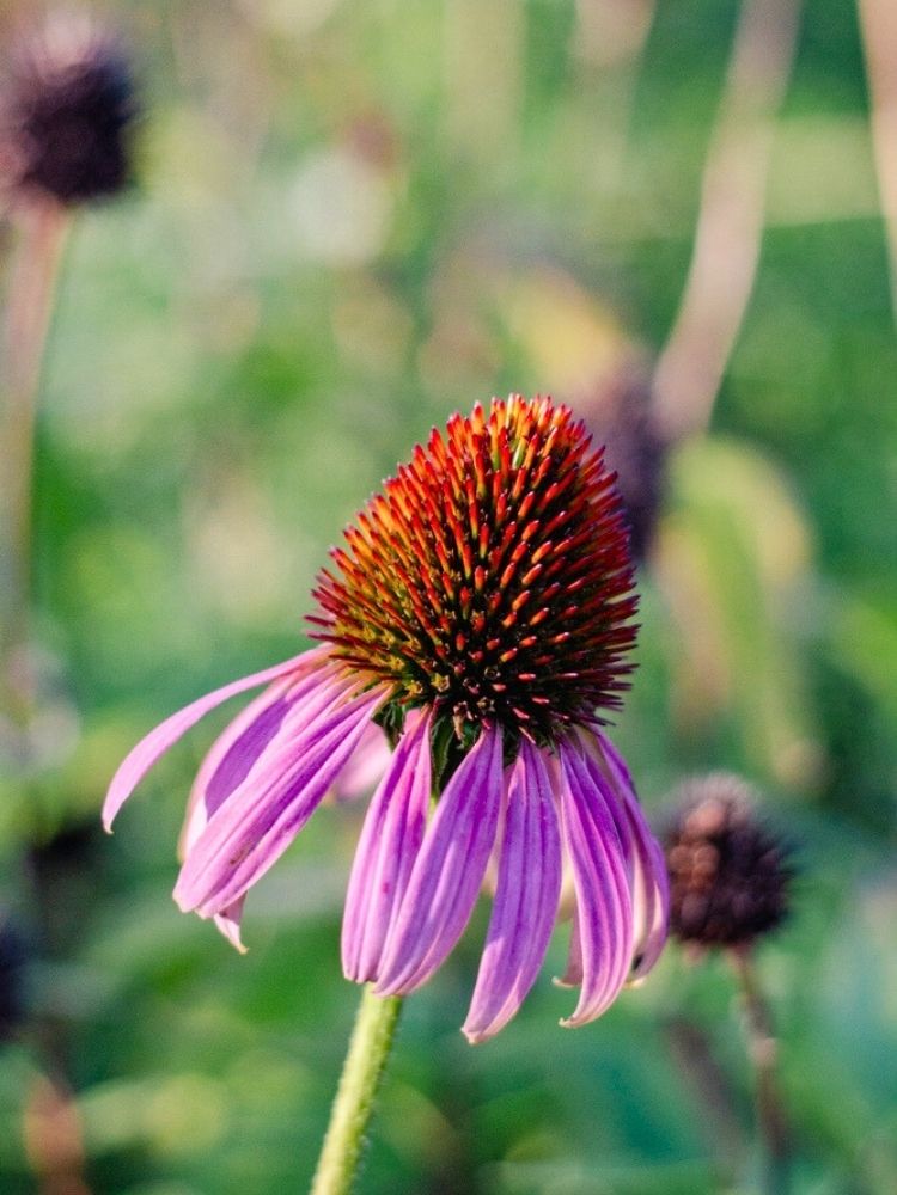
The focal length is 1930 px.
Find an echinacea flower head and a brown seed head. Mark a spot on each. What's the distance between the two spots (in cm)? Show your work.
Echinacea flower head: pixel (453, 725), depth ~ 18.9 cm
Brown seed head: pixel (724, 866), depth ~ 22.7 cm
Offset across the image ~ 3.7 cm
Depth offset = 22.7 - 18.9 = 3.8 cm
Straight-line distance = sqrt(offset across the image**2 + depth offset**2) = sqrt(3.7**2 + 3.8**2) = 5.3 cm
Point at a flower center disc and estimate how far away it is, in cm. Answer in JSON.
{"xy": [490, 576], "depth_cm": 19.7}
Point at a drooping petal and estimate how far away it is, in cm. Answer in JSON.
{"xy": [518, 898], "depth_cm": 17.5}
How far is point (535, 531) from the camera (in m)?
0.199
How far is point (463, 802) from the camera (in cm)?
17.7
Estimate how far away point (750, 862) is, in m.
0.229
